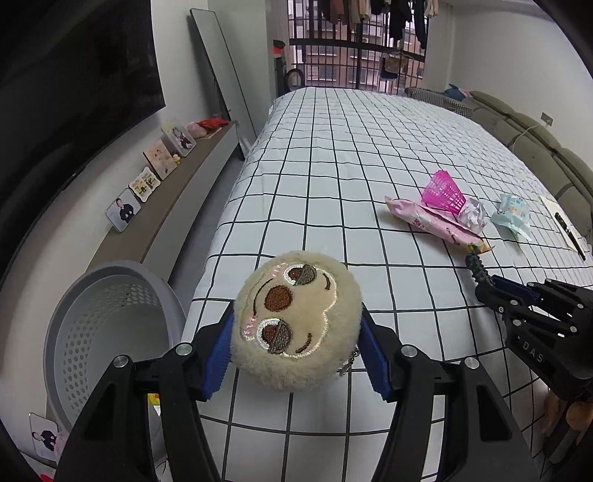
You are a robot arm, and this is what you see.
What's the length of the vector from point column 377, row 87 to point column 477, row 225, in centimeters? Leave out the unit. 404.1
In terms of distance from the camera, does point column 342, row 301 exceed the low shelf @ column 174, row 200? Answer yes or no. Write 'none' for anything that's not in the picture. no
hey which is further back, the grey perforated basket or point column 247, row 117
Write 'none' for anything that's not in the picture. point column 247, row 117
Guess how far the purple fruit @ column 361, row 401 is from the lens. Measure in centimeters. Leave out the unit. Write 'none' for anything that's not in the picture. none
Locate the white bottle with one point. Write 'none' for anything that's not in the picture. none
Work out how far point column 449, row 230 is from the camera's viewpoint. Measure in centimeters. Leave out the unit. 18.8
